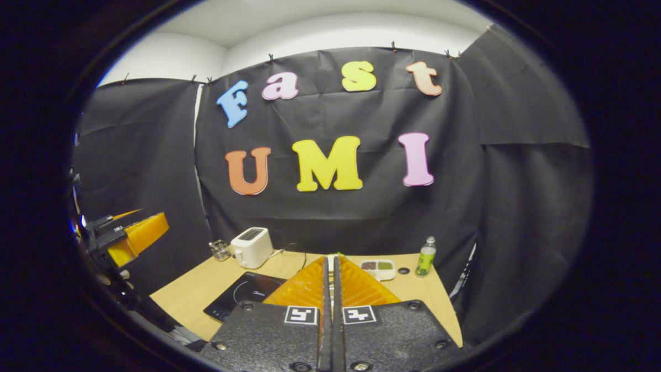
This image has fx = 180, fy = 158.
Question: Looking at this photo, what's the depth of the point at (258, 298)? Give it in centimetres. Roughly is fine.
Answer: 44 centimetres

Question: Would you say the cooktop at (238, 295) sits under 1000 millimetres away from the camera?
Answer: yes

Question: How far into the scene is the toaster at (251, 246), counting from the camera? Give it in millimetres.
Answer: 691 millimetres

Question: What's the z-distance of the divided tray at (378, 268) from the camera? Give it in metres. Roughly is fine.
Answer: 0.68 metres

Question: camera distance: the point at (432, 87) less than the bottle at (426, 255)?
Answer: no

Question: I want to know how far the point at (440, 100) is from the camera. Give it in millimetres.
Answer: 742 millimetres

